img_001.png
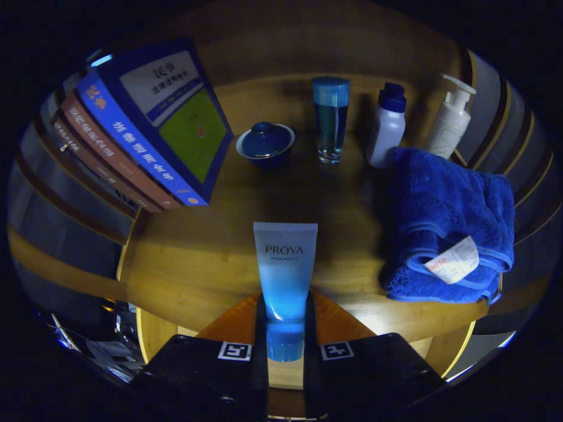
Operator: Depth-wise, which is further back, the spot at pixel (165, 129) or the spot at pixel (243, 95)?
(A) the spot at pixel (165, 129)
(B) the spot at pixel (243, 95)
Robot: B
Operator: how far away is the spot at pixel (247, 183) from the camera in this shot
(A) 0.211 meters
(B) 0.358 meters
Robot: A
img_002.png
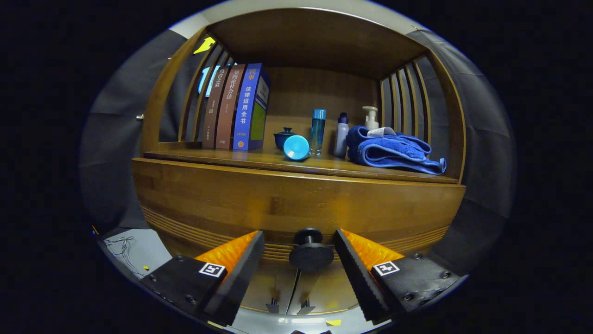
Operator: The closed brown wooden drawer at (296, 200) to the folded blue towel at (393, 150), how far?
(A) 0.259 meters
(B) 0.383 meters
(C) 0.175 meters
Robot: C
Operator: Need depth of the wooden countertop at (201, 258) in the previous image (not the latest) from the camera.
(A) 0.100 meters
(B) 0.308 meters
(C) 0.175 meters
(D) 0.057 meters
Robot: C
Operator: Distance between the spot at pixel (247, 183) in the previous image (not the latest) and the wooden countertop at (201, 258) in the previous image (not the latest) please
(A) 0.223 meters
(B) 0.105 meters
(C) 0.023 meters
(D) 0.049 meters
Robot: B
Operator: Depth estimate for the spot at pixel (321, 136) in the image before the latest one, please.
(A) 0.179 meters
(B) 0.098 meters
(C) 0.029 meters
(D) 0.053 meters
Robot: A
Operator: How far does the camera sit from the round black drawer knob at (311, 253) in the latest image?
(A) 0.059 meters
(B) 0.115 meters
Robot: B
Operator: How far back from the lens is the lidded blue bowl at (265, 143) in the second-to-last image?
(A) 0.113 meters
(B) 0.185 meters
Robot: B
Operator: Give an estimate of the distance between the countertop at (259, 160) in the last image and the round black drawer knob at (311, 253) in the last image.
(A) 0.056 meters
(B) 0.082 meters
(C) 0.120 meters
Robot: C
